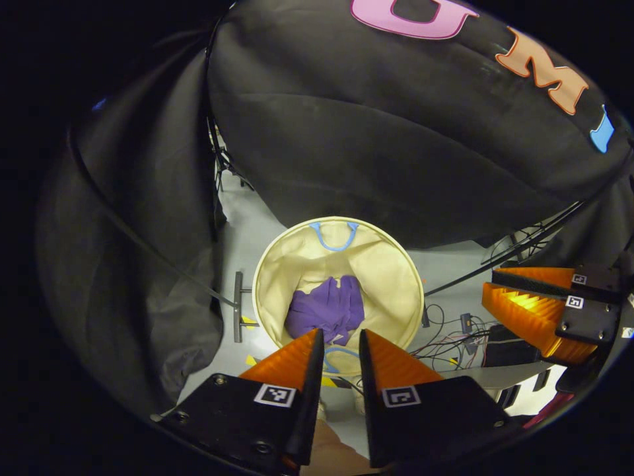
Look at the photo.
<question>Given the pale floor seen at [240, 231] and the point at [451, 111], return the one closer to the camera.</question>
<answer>The point at [451, 111]</answer>
